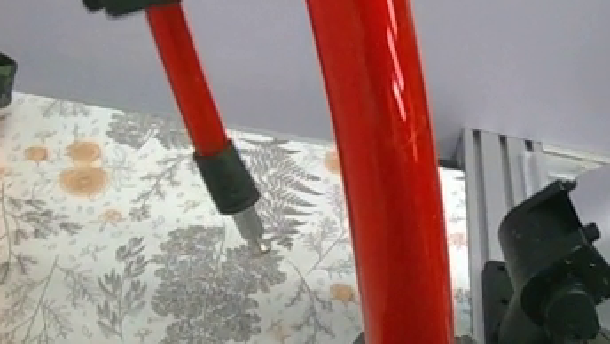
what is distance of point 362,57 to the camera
9 cm
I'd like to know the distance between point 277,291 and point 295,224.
8 cm
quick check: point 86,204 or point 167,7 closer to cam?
point 167,7
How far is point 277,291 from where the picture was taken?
62 cm
